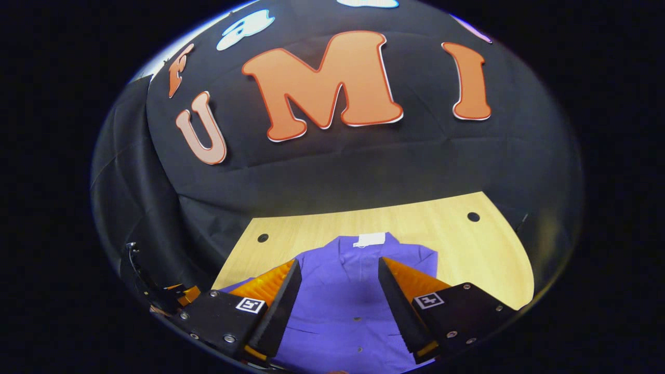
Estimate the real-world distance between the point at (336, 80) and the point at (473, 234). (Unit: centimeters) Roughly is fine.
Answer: It's about 65 cm.
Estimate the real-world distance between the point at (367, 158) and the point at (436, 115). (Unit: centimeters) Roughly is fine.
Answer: It's about 25 cm.
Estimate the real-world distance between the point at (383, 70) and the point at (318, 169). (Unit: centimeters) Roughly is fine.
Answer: It's about 37 cm.
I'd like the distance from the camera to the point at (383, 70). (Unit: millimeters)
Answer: 270 mm or so.
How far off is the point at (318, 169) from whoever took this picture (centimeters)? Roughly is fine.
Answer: Around 52 cm.
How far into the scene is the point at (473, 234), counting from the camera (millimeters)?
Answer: About 401 mm from the camera.
